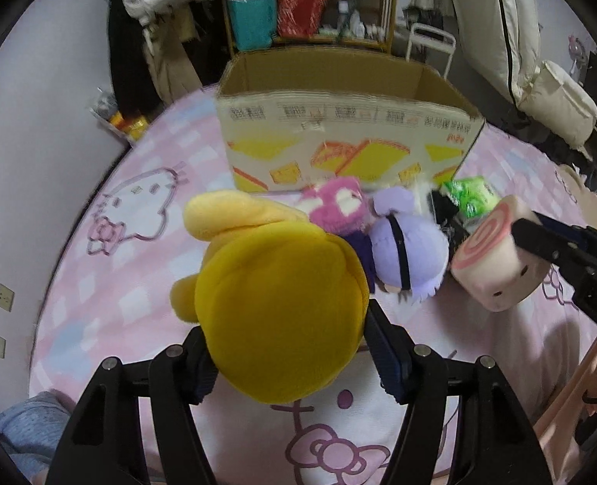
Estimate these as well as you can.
**Question:** please estimate depth for the yellow plush toy at pixel 278,299
Reply in plain English.
**Answer:** I'd say 3.0 inches.

**Question:** What's the 3D distance the open cardboard box at pixel 340,118 to the pink-and-white plush at pixel 340,206? Reply in plain English.
**Answer:** The distance is about 2.7 inches.

**Question:** Give the depth of the pink-and-white plush at pixel 340,206 relative to the camera. Reply in plain English.
**Answer:** It's 7.0 inches away.

**Question:** What depth would a depth sensor at the camera report for the surface at 325,95? Reply in plain English.
**Answer:** The camera is 5.6 inches from the surface at 325,95.

**Question:** Taking depth into account, what's the distance between the purple plush at pixel 407,249 and the yellow plush toy at pixel 278,299? Reply in plain English.
**Answer:** Looks like 4.7 inches.

**Question:** I want to know how far the surface at 451,109 is from the surface at 432,274. Reply in plain English.
**Answer:** That's roughly 5.5 inches.

